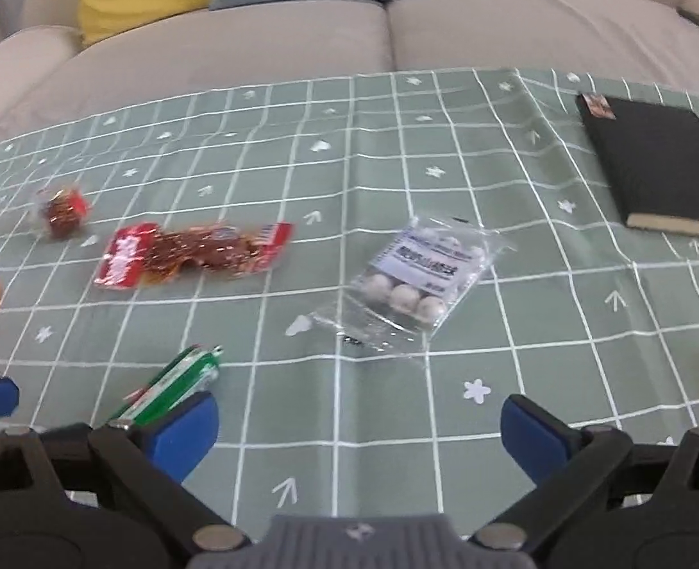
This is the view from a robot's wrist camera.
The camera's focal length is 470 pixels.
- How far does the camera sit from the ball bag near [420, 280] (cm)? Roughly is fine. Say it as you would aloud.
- twenty-seven centimetres
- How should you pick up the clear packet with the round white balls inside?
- Grip it gently around the middle so the balls aren't crushed and the wrapper doesn't tear.
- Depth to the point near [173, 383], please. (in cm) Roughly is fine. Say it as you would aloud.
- twenty-three centimetres
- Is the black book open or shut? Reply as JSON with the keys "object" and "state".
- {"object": "black book", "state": "shut"}
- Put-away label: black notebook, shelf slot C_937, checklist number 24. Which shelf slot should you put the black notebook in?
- Slot C_937
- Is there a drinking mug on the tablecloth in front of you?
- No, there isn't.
